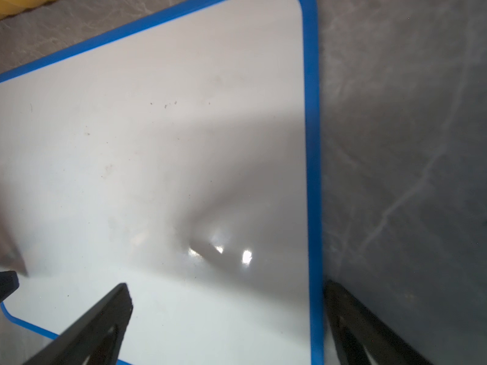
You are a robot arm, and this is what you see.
Which way, and how far, should the hand shift sideways to be centered on the whiteboard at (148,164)? Round it.
Answer:
2 in left
Along the approach direction, how far must the gripper still advance to reach the whiteboard? Round it.
Answer:
about 2 in
